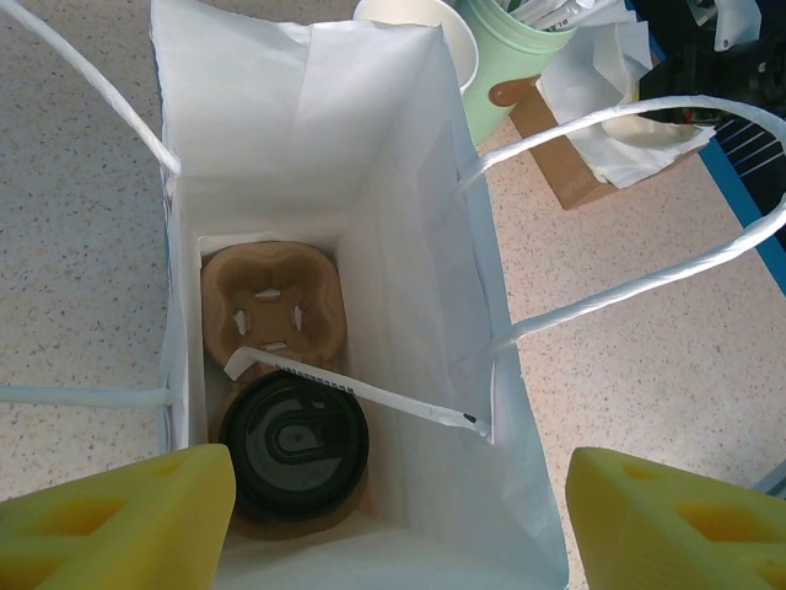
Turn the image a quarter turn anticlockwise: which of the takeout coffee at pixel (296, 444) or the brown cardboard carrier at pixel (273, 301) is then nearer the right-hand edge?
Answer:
the takeout coffee
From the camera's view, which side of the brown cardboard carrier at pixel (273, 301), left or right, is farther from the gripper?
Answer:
left
